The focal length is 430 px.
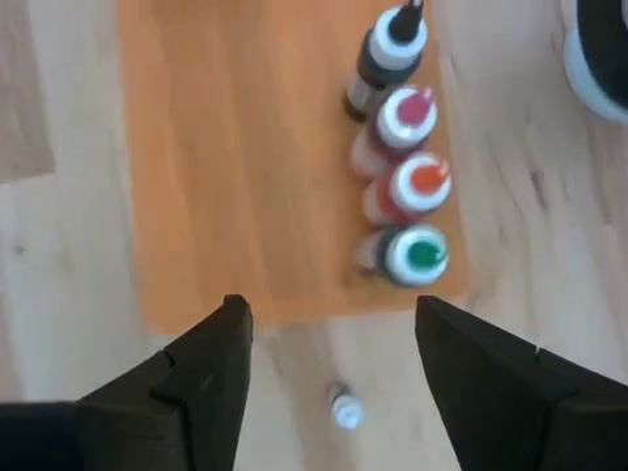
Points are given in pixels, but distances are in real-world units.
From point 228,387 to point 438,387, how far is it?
0.046 m

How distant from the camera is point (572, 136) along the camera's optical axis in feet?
1.051

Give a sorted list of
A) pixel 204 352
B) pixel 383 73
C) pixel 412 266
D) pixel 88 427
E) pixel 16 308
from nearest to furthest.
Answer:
pixel 88 427 < pixel 204 352 < pixel 412 266 < pixel 383 73 < pixel 16 308

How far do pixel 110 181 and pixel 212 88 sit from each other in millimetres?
98

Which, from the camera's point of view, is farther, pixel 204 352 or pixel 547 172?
pixel 547 172

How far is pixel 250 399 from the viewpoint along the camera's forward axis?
0.958 feet

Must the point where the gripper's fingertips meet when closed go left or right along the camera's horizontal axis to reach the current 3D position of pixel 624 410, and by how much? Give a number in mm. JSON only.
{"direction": "right", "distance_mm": 29}

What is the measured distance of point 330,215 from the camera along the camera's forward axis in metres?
0.301

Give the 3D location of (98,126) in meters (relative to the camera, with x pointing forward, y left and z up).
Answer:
(0.293, 0.153, 0.077)

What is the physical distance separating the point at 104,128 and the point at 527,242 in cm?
31.4

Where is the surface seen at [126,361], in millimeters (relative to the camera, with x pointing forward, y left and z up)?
(286, 130, -87)

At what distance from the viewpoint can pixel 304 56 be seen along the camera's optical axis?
12.07 inches

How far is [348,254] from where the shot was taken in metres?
0.301

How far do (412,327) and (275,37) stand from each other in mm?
231

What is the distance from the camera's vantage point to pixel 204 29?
30.2cm

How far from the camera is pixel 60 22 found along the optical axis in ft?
0.973

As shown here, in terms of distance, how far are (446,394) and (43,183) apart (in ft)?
0.990

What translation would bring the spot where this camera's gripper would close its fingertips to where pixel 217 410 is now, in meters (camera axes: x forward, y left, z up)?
(-0.035, 0.023, -0.012)

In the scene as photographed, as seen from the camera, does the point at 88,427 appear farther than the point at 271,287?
No

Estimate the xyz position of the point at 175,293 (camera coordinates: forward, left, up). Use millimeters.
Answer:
(288, 95, -40)

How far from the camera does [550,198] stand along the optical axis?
0.316m

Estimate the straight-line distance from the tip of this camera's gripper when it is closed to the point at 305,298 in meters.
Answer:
0.189

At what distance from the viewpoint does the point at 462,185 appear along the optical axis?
31.1 centimetres

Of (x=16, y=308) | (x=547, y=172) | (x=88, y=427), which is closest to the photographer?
(x=88, y=427)

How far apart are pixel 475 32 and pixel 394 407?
0.917 ft

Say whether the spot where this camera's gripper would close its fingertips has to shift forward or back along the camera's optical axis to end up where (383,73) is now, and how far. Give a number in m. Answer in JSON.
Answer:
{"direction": "forward", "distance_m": 0.122}

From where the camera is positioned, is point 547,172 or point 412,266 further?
point 547,172
